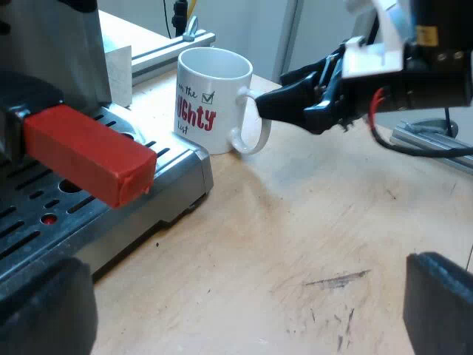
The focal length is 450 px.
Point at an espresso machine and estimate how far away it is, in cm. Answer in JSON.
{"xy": [44, 52], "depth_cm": 36.7}
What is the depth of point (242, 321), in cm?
34.1
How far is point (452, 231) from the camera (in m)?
0.47
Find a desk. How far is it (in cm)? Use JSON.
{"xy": [318, 222], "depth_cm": 44.7}
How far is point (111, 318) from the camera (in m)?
0.33
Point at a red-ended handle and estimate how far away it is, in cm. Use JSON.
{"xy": [89, 151], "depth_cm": 15.3}
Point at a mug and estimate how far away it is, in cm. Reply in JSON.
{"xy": [214, 100], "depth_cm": 46.5}
